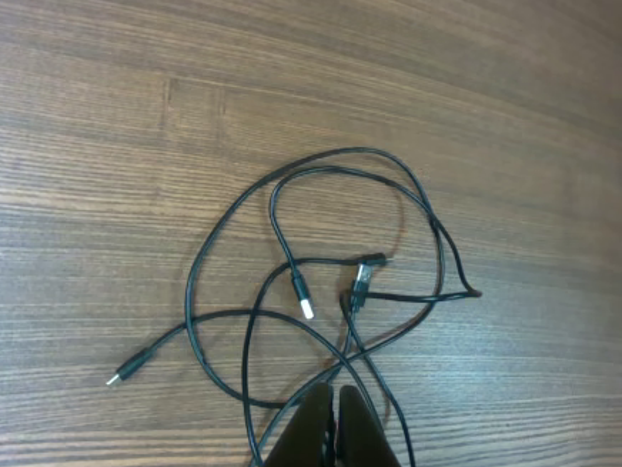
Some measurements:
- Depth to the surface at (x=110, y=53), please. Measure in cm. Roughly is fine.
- 30cm.
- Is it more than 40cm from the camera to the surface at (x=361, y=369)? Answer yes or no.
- No.
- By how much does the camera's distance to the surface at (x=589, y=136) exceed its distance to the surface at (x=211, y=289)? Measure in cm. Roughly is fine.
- 17cm.
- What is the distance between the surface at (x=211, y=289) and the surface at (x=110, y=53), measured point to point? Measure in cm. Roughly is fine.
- 16cm.
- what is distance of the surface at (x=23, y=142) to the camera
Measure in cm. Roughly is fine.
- 28cm.
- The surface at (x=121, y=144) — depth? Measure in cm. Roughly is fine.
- 30cm.
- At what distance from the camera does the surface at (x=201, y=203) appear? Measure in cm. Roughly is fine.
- 31cm.
